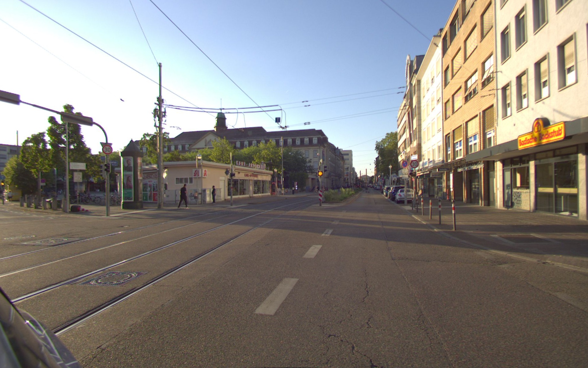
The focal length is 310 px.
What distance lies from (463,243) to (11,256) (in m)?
11.3

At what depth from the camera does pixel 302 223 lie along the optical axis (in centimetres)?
1323

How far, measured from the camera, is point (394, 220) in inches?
598

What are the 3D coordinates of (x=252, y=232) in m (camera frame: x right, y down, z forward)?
(-1.28, 1.67, 10.49)

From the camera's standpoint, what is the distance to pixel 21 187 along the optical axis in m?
46.6

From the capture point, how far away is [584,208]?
10818mm

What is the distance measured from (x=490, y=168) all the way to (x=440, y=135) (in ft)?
42.6

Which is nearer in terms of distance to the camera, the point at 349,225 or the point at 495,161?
the point at 349,225

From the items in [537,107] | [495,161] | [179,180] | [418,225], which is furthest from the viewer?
[179,180]

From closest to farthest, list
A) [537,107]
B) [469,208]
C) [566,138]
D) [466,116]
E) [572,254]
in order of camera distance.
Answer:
[572,254]
[566,138]
[537,107]
[469,208]
[466,116]

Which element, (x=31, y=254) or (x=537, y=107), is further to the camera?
(x=537, y=107)

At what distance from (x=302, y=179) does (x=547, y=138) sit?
69934 mm

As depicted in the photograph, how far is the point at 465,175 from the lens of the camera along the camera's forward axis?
960 inches

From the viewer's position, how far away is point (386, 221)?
46.5 ft

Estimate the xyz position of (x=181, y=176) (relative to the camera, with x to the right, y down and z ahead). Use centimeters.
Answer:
(-1065, -65, 3020)

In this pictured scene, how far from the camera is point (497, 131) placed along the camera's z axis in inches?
706

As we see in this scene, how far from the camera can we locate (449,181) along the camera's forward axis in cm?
3027

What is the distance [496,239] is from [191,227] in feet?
34.5

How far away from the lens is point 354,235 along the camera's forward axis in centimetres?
977

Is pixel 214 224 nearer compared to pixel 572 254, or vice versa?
pixel 572 254

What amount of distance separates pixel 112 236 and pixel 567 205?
1821 centimetres

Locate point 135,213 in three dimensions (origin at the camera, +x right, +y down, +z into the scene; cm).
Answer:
(-1093, 211, 2175)

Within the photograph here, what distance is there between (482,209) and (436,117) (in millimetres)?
17392
